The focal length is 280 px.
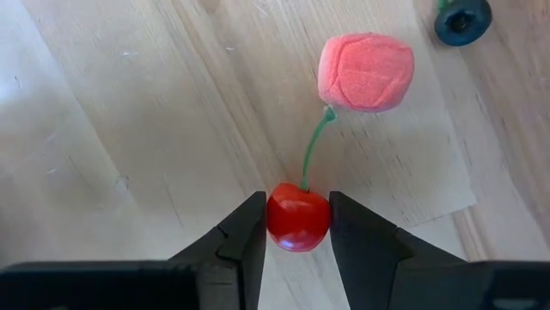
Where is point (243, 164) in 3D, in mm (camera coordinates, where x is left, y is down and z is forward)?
(14, 3, 113)

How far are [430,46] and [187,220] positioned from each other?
11.7 cm

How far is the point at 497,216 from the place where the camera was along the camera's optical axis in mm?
113

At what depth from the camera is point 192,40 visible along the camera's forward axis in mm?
103

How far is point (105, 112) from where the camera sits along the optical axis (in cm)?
11.0

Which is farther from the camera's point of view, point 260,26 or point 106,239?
point 106,239

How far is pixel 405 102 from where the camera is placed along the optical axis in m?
0.104

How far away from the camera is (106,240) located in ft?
0.407

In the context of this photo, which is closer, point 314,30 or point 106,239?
point 314,30

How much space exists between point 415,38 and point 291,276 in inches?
4.26

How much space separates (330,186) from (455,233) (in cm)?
5.7

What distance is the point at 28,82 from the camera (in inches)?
4.29

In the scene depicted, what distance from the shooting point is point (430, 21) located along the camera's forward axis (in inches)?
3.84

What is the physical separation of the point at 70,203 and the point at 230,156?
75 mm

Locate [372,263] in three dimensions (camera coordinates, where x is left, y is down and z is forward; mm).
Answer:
(-24, 26, 69)

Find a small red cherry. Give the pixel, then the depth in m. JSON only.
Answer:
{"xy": [298, 218], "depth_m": 0.100}

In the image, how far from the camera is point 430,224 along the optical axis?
4.54 inches
